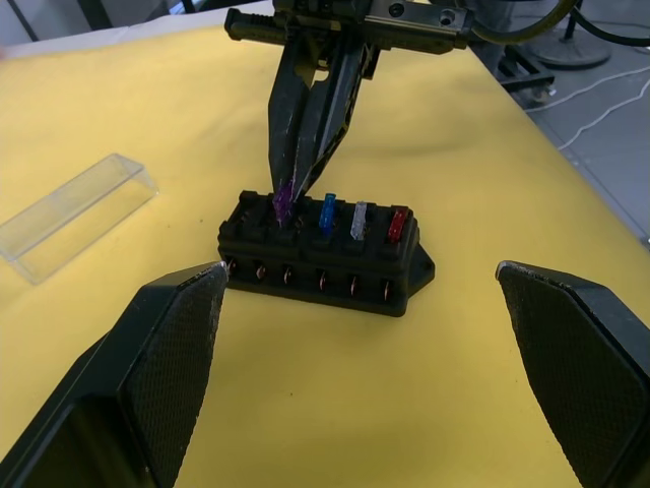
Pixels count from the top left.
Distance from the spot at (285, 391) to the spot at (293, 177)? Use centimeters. ~8.8 cm
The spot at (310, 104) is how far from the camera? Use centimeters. It's roughly 16.0 cm from the lens.
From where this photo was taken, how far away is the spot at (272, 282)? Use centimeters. 18.5 cm or so.
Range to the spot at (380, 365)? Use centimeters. Roughly 16.6 cm.
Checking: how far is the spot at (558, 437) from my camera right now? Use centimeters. It's 7.9 cm away.
